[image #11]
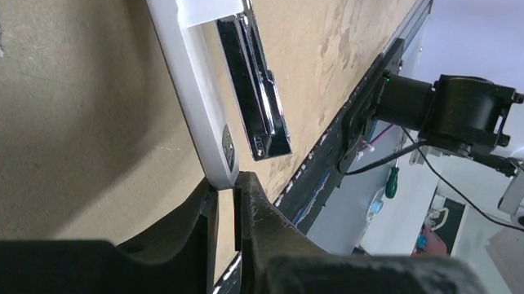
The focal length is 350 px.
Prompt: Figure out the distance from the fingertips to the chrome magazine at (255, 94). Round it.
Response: approximately 4 cm

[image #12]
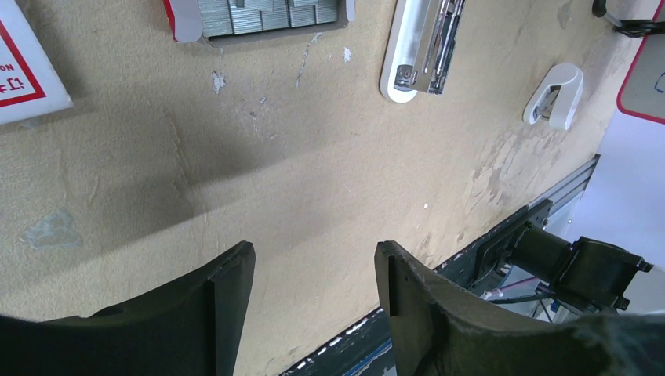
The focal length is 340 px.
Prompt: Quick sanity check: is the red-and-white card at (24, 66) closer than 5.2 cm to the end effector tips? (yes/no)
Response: no

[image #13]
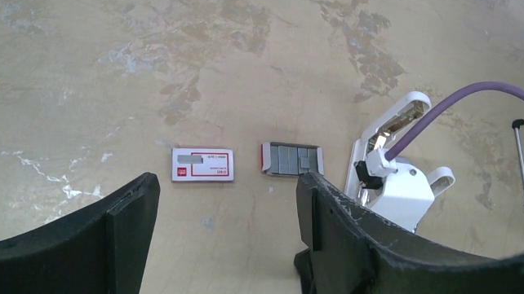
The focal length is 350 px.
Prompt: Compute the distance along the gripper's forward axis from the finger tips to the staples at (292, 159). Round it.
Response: approximately 18 cm

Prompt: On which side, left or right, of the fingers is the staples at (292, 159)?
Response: right

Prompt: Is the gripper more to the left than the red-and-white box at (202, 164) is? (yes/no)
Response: no

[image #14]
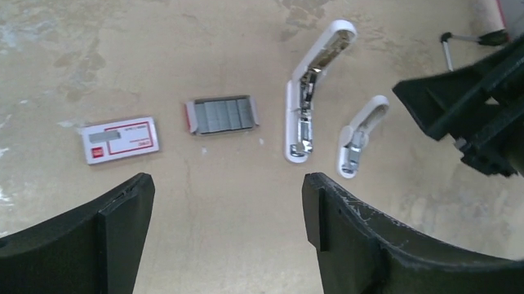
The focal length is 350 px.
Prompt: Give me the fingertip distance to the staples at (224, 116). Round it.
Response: approximately 26 cm

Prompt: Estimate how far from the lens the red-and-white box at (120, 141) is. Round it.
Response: approximately 35 cm

